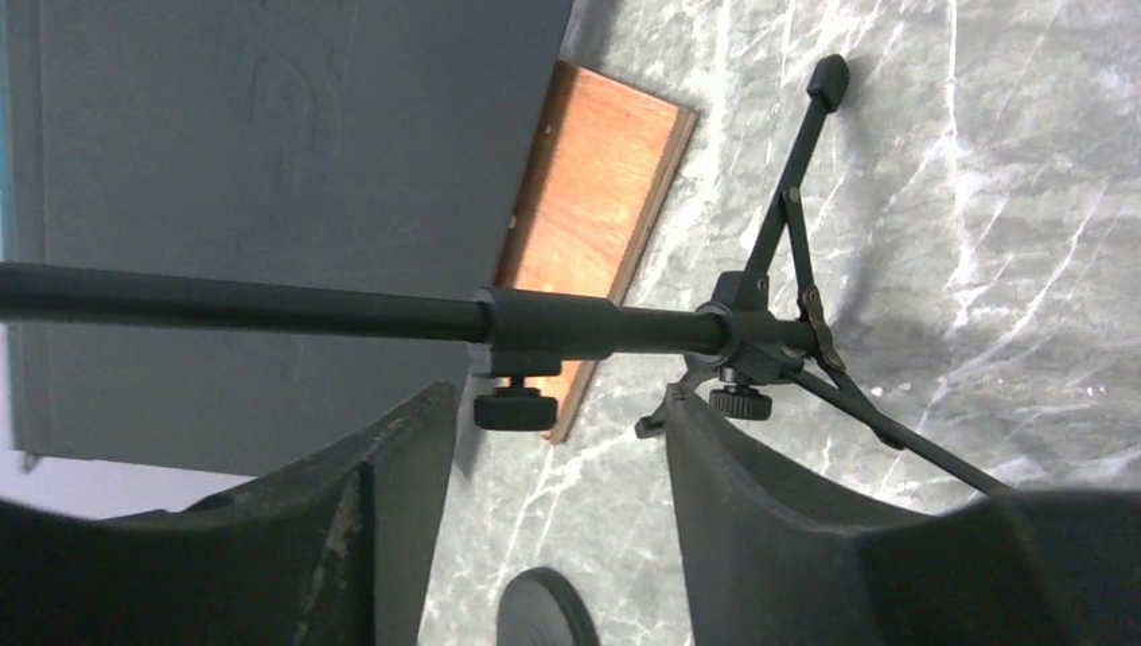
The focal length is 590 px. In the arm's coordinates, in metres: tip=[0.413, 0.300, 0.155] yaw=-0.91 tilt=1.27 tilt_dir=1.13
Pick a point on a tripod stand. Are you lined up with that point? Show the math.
Tripod stand: at (529, 330)
Where the gripper would land if it went straight down: (762, 397)
Error right in the picture ~ 0.002 m
Error up in the picture ~ 0.015 m
Picture right, in the arm's axes = (cos(yaw), sin(yaw)) = (cos(-0.91), sin(-0.91)) = (0.614, -0.790)
Picture up, in the arm's axes = (-sin(yaw), cos(yaw)) = (0.790, 0.614)
Move = error right * picture right + error up * picture up = 0.002 * (0.614, -0.790) + 0.015 * (0.790, 0.614) = (0.013, 0.008) m
New position = tip + move = (0.413, 0.300) + (0.013, 0.008) = (0.426, 0.308) m
Length of the move = sqrt(0.013**2 + 0.008**2) = 0.015 m
Lined up (within 0.02 m)? 0.015 < 0.02, so yes
